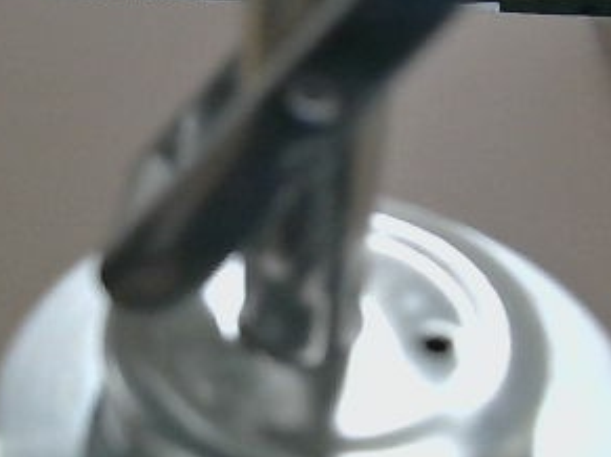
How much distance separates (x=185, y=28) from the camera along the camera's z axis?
0.45 metres

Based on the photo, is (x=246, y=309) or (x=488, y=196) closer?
(x=246, y=309)

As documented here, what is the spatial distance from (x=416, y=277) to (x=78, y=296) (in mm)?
55

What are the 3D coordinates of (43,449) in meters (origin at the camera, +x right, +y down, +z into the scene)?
(-0.036, 0.031, 0.131)

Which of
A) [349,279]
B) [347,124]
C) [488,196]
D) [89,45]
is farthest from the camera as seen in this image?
[89,45]

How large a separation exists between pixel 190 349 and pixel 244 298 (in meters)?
0.01

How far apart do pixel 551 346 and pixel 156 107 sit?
11.11 inches

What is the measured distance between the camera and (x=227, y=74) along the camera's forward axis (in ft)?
0.34

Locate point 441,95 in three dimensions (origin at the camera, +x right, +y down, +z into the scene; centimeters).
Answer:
(5.8, -5.7, 42.3)

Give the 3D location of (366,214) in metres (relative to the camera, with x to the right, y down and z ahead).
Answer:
(0.007, -0.001, 0.108)

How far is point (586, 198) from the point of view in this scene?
37.2 centimetres

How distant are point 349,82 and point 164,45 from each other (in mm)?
362

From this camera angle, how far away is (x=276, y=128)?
0.308 feet

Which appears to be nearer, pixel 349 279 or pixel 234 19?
pixel 349 279

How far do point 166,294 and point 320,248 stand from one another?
0.02 m

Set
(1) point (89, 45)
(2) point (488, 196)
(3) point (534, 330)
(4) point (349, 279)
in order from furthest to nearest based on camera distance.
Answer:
(1) point (89, 45), (2) point (488, 196), (3) point (534, 330), (4) point (349, 279)

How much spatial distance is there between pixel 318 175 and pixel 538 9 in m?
0.53

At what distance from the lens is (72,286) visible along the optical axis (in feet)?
0.52

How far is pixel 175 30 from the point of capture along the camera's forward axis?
45.1 cm

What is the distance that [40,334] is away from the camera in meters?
0.15

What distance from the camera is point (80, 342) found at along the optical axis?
14.5 centimetres

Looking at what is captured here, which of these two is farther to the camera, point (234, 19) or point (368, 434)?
point (234, 19)

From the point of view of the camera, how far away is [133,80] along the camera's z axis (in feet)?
1.36
